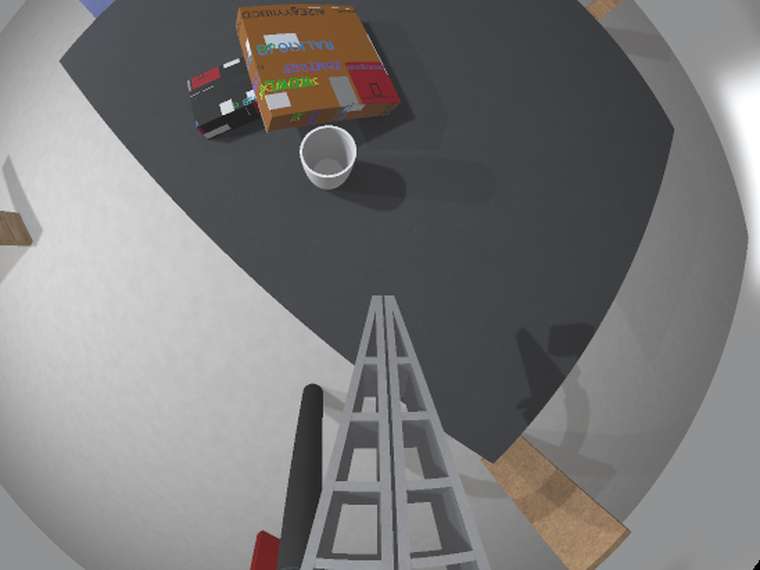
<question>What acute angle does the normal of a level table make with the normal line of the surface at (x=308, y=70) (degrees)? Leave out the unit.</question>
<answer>19</answer>
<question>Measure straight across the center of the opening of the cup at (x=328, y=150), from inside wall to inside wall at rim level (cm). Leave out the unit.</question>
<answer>4.8</answer>
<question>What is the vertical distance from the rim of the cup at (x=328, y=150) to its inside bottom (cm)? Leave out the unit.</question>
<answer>7.7</answer>
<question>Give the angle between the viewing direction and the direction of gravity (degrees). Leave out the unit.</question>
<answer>11</answer>
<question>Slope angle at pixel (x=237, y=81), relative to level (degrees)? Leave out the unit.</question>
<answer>0</answer>
